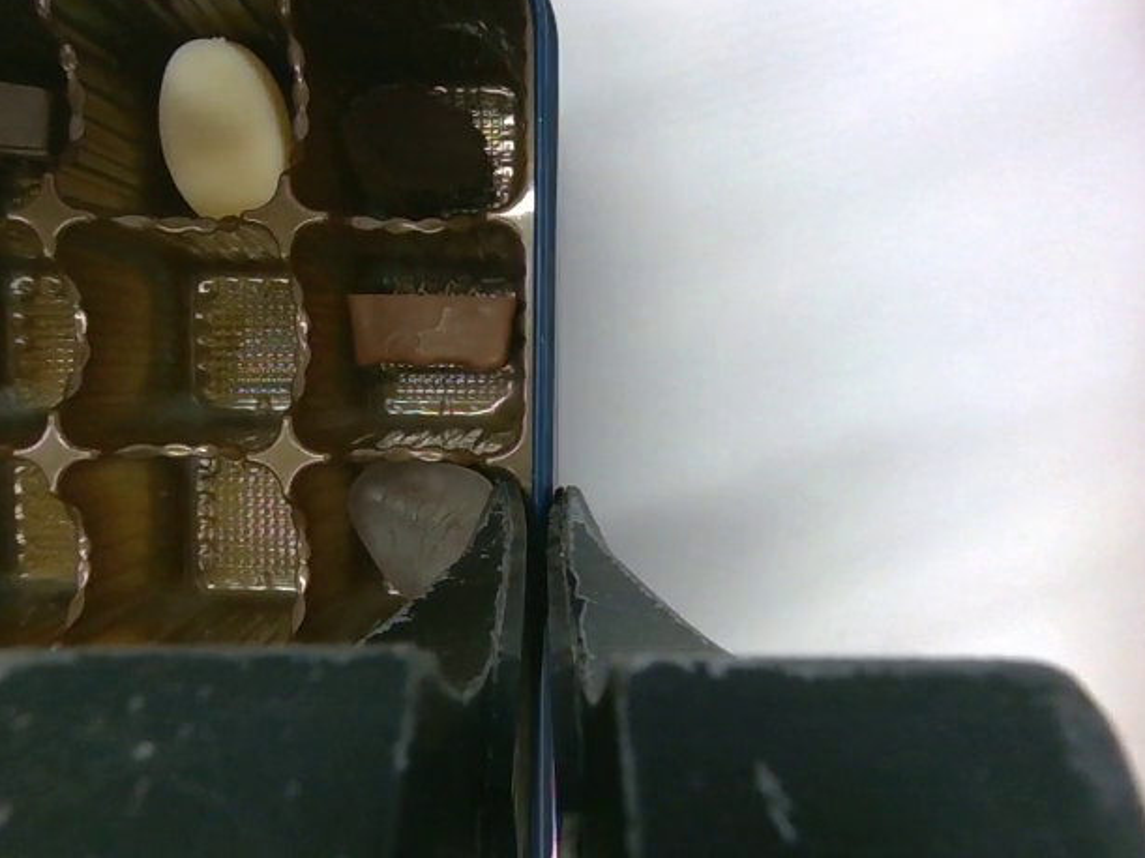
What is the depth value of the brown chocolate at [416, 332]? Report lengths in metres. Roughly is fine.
It's about 0.18 m away.

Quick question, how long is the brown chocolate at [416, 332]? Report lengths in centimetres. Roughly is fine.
Around 3 cm long.

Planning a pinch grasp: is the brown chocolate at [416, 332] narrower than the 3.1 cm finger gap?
Yes.

